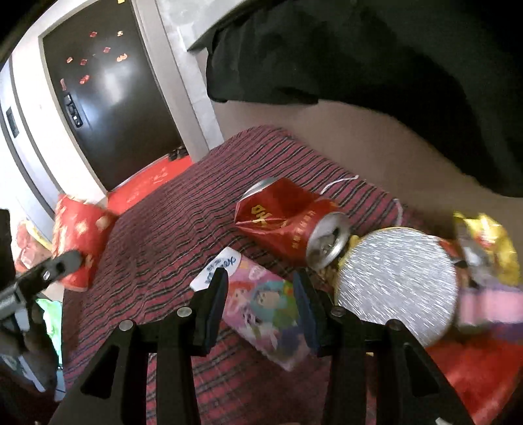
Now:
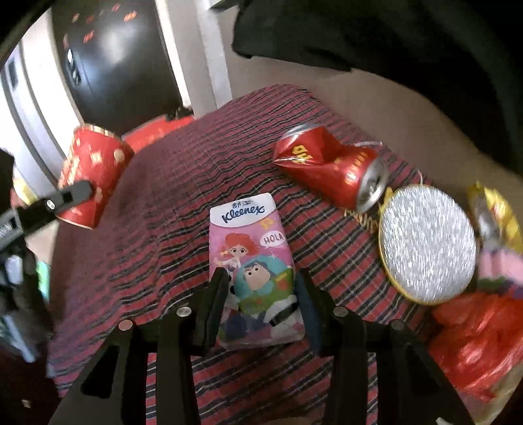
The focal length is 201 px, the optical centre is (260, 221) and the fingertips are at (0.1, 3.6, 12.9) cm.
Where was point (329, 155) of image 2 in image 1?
[290, 209]
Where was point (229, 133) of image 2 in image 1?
[207, 188]
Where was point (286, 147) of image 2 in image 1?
[244, 209]
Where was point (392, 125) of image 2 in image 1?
[367, 154]
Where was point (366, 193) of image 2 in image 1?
[319, 251]
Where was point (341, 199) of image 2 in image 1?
[294, 259]
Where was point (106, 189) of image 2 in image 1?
[96, 255]
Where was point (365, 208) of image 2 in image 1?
[324, 262]
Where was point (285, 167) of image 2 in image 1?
[244, 230]
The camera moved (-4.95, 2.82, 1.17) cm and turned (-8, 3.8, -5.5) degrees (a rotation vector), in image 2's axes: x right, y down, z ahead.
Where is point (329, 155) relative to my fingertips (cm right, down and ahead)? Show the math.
Same point in image 1: (290, 209)
Lens distortion: too large to triangulate
Depth by eye ≈ 17.0 cm
Right of the camera ≈ 6.4 cm
Down from the camera ≈ -6.0 cm
From the fingertips = (right, down, depth) - fingertips = (6.4, -6.0, 17.0) - (0.1, 3.6, 12.9) = (6.3, -9.6, 4.1) cm
Is that point where the fingertips would close? no
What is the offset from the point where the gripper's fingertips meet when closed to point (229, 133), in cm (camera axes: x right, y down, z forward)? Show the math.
Same point in image 1: (207, 188)
Lens distortion: small
Without the rotation = (207, 188) rotated by (8, -3.8, 5.5) degrees = (195, 151)
Disparity in x = 195 - 229 = -34 px
Pixels from centre = 195 - 260 = -65 px
Depth = (focal length * move right - pixels from centre * move ahead) / disparity = (201 * (-4.95) - (-65) * 1.17) / (-34) = (-994.95 - (-76.05)) / (-34) = -918.9 / (-34) = 27.0 cm
Right of the camera ≈ -4.5 cm
Down from the camera ≈ -12.8 cm
From the fingertips = (right, down, depth) - fingertips = (-4.5, -12.8, 27.0) - (0.1, 3.6, 12.9) = (-4.6, -16.4, 14.1) cm
Is that point where the fingertips would close? no
